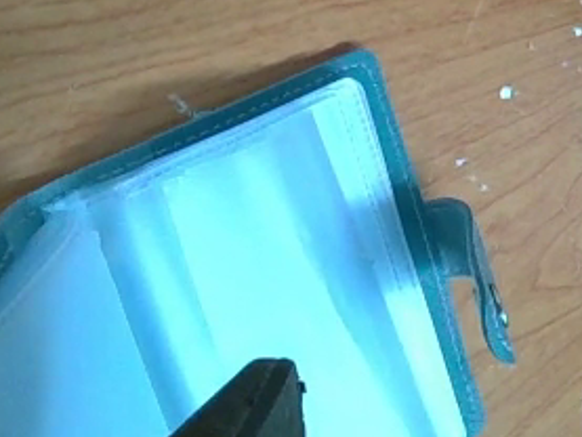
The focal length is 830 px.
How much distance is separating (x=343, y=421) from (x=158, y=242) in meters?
0.054

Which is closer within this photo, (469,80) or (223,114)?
(223,114)

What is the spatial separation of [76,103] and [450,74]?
0.097 m

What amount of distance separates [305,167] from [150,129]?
0.030 meters

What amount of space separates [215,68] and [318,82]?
22 mm

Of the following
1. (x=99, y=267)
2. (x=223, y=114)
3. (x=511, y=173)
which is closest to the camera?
(x=99, y=267)

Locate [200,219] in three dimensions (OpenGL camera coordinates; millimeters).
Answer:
(-15, 0, -150)

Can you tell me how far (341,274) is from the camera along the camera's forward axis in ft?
0.561

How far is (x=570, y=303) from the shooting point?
245 mm

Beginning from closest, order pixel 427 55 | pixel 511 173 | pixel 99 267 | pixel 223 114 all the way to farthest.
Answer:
pixel 99 267 → pixel 223 114 → pixel 427 55 → pixel 511 173

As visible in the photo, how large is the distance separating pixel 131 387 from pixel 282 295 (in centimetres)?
3.1

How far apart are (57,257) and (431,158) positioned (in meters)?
0.100

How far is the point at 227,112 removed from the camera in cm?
16.6

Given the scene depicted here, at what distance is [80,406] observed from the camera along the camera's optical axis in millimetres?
147

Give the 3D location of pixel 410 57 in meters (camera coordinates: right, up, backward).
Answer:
(0.029, 0.039, -0.198)

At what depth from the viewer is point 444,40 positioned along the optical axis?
8.05 inches

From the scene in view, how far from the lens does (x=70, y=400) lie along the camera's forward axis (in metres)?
0.146

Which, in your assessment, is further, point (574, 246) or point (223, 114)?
point (574, 246)

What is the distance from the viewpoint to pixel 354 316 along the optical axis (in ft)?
0.568

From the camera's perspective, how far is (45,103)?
0.148 meters

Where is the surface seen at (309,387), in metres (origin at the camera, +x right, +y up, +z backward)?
(0.004, -0.032, -0.166)

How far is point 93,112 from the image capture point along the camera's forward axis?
0.503ft

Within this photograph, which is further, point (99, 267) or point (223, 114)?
point (223, 114)
